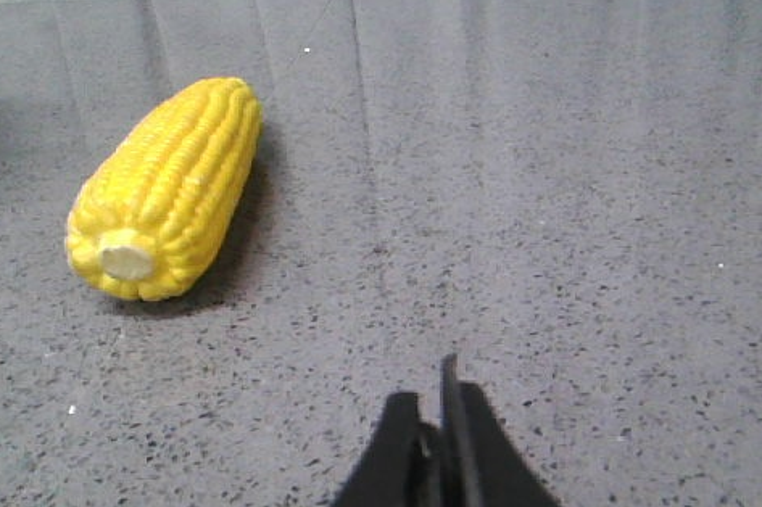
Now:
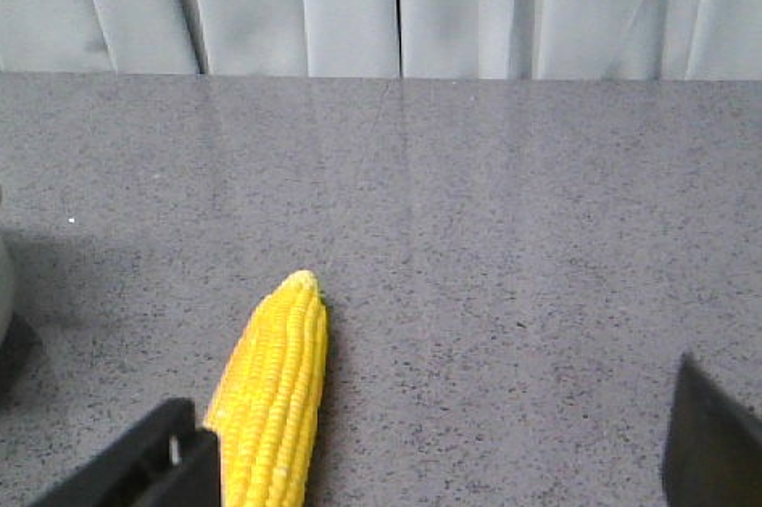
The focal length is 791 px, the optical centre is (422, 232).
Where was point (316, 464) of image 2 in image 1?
[246, 229]
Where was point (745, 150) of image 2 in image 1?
[705, 8]
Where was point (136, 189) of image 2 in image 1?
[63, 67]
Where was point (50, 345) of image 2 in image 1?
out of view
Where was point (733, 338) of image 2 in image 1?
[705, 119]
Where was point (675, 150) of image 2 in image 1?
[634, 12]
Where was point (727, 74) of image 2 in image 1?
out of view
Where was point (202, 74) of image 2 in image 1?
out of view
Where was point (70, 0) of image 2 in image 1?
out of view
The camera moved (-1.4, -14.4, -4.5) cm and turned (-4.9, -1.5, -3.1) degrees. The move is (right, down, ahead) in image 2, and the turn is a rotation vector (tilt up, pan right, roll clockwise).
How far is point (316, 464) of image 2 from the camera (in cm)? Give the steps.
Match in image 1: (246, 229)
Lens distortion: small
Corrected for the turn = (246, 229) rotated by (4.9, 1.5, 3.1) degrees = (269, 152)
Shift in y = 152 - 464 = -312 px
Pixels from centre = 152 - 232 = -80 px
Depth = (focal length × move down - pixels from centre × move ahead) / shift = (791 × (-14.4) - (-80) × (-4.5)) / (-312) = (-11390.4 - 360) / (-312) = -11750.4 / (-312) = 37.7 cm
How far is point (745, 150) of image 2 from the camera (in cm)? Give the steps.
Match in image 1: (705, 8)
Lens distortion: small
Corrected for the turn = (705, 8) rotated by (4.9, 1.5, 3.1) degrees = (751, -53)
Shift in y = -53 - 150 = -203 px
Pixels from centre = -53 - 232 = -285 px
Depth = (focal length × move down - pixels from centre × move ahead) / shift = (791 × (-14.4) - (-285) × (-4.5)) / (-203) = (-11390.4 - 1282.5) / (-203) = -12672.9 / (-203) = 62.4 cm
